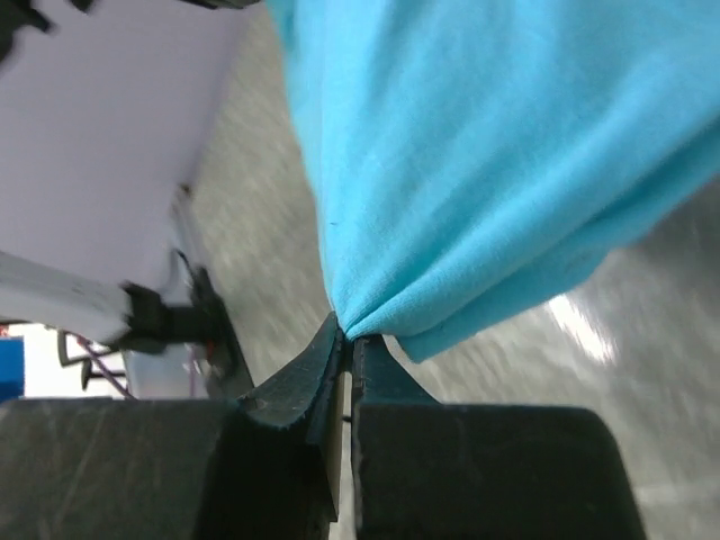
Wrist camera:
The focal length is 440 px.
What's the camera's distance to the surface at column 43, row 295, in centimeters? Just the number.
48.1

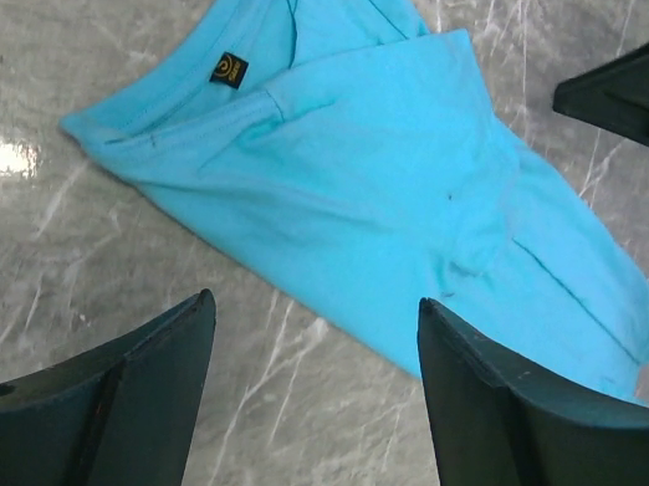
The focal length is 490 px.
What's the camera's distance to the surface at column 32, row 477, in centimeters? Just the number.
6.2

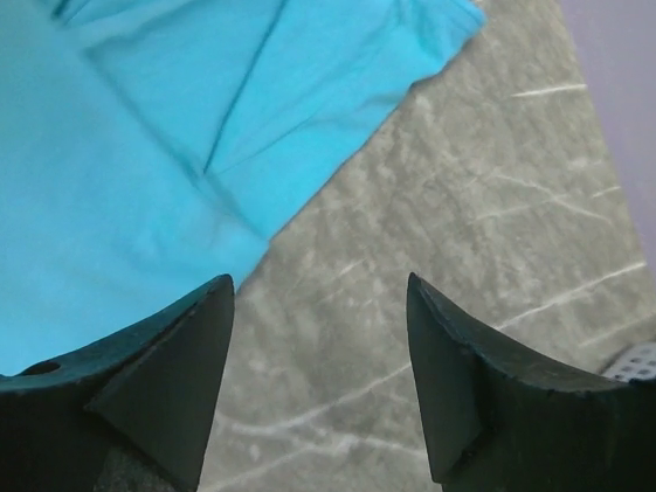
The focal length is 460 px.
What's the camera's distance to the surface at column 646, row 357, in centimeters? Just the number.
33.1

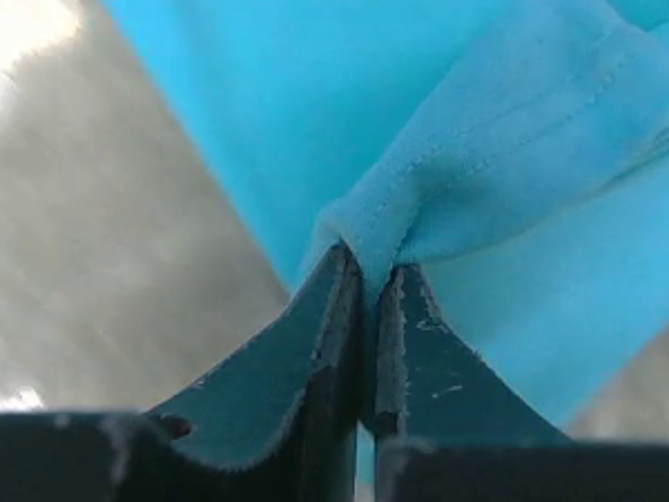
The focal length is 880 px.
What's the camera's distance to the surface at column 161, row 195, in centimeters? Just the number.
22.5

